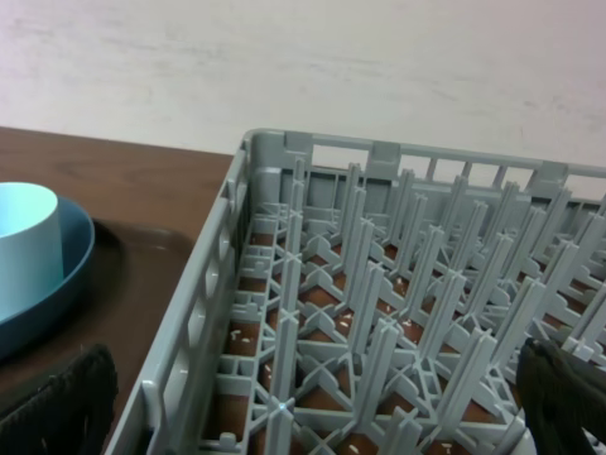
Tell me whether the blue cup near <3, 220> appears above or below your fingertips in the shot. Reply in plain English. In the shot, the blue cup near <3, 220> is above the fingertips.
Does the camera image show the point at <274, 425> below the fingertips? Yes.
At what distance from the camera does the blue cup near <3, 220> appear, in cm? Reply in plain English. It's roughly 29.4 centimetres from the lens.
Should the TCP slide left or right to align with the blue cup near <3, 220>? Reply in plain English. For the blue cup near <3, 220>, it's left.
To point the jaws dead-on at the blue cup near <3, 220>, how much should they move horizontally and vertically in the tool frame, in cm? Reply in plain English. The gripper should go 22.1 centimetres left and 4.7 centimetres down.
